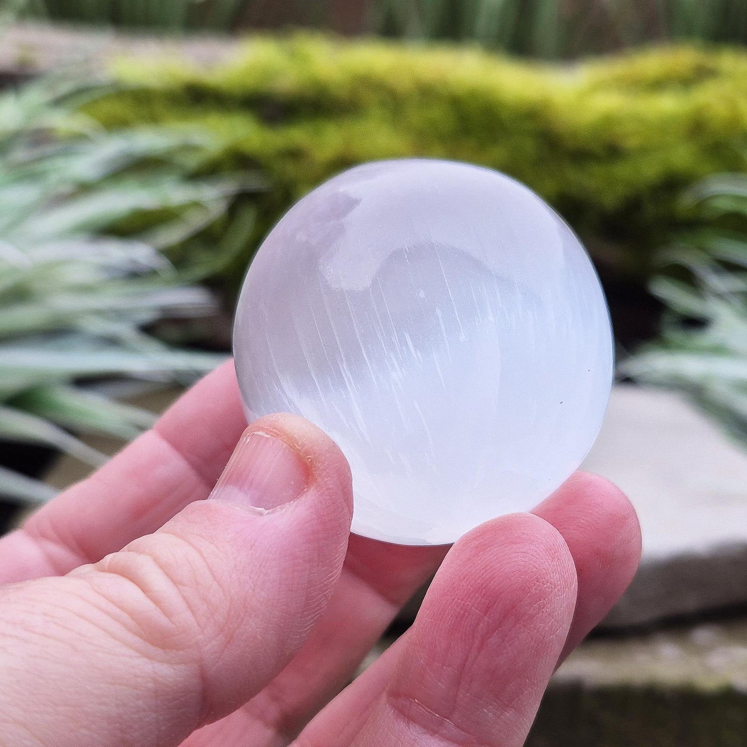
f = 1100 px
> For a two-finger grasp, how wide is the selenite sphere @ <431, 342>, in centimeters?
5.2 cm
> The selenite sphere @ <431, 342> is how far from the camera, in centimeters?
14.6 cm
